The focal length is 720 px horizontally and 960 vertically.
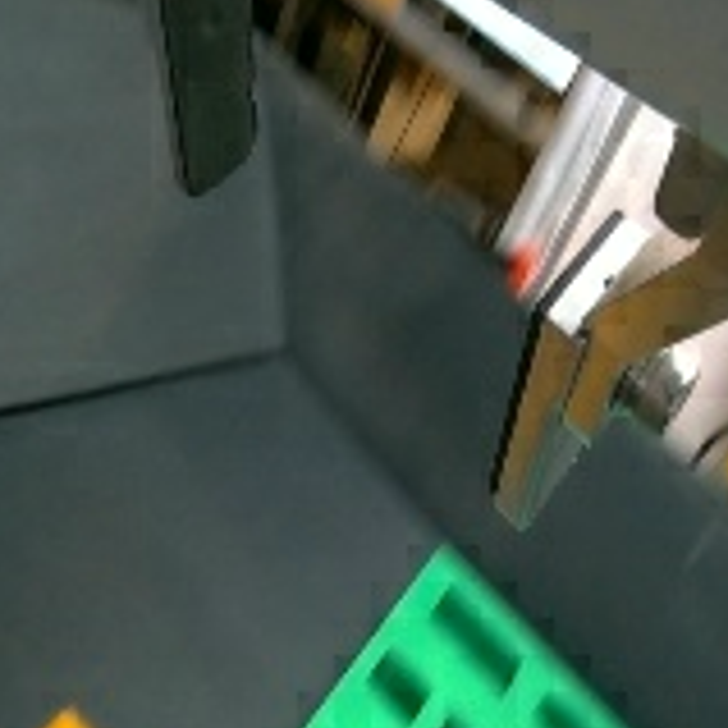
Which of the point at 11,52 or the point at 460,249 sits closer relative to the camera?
the point at 11,52

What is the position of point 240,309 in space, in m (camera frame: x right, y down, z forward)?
(-0.101, -0.033, 0.582)

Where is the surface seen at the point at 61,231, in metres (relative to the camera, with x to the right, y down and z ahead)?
(-0.192, -0.064, 0.449)

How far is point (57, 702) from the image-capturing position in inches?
12.12

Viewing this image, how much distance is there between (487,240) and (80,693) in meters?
0.407

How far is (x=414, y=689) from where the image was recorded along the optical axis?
36.4cm

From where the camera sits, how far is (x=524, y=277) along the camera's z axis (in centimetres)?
57.2

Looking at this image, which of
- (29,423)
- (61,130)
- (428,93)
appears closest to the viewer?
(29,423)

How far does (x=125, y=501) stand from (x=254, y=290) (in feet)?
0.727

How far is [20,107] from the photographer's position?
43.6 cm

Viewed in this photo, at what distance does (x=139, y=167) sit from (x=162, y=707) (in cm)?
29.7

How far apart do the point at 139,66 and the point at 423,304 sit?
0.821 feet

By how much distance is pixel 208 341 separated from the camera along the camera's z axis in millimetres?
547

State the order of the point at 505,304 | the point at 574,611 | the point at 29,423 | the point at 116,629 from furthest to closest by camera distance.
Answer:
1. the point at 505,304
2. the point at 574,611
3. the point at 29,423
4. the point at 116,629

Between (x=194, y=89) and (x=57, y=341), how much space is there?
0.327 meters

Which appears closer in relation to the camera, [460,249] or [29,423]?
[29,423]

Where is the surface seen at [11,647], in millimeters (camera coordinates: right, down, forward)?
(-163, 98, 313)

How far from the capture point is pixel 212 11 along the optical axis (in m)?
0.146

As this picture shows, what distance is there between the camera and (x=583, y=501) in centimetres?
51.5

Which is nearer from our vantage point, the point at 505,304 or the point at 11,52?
the point at 11,52

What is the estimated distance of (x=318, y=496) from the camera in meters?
0.513

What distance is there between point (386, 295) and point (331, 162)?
0.326 feet

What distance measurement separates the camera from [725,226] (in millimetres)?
104
